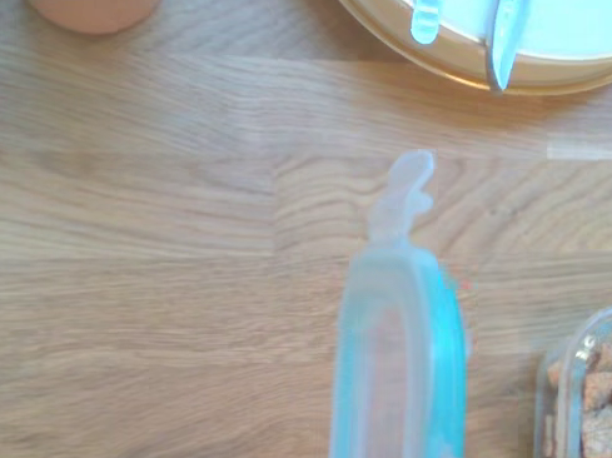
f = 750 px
The camera is separated from the surface at x=16, y=413 by 32cm.
Along the camera's viewing axis, the surface at x=458, y=21 is 35cm out.
In camera coordinates, the surface at x=39, y=377 has a depth of 33cm.
In the real scene, the surface at x=16, y=413 and the surface at x=127, y=342 are separated by 5cm, point to point.
Looking through the camera, the surface at x=515, y=438 is about 37cm away.
The distance between the lens and the surface at x=123, y=325 is 34cm.
